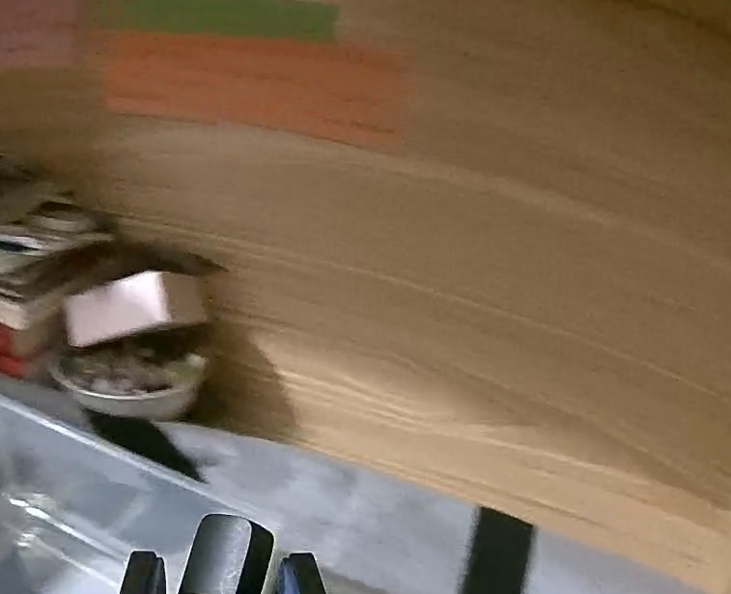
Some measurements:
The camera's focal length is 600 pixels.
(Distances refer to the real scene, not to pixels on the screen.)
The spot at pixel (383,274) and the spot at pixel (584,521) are 23.6 centimeters apart.
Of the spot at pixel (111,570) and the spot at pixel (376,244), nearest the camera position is the spot at pixel (111,570).
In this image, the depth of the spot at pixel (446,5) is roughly 33.2 centimeters.
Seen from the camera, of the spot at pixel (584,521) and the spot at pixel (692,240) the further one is the spot at pixel (584,521).
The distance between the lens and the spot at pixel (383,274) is 39.6 centimeters.
